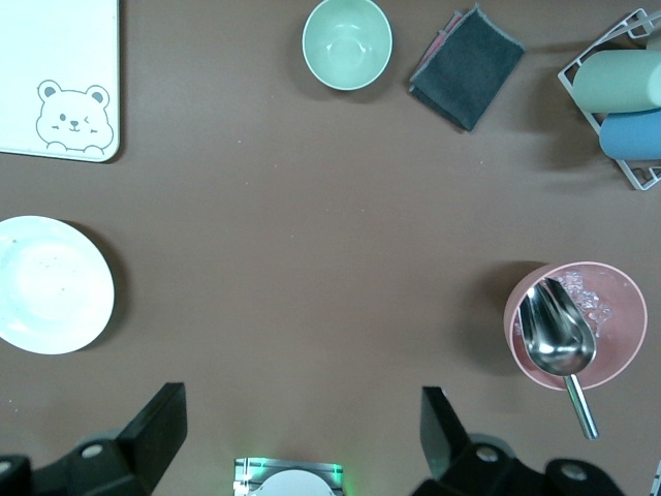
What distance is the point at 427,19 from the camera at?
I'd say 573 millimetres.

Report the point-to-point distance between the point at 644,359 and the point at 480,262.
Estimated: 342 millimetres.

Report the point-to-point distance between the point at 113,211 and the point at 427,19.
Straight line: 558 millimetres.

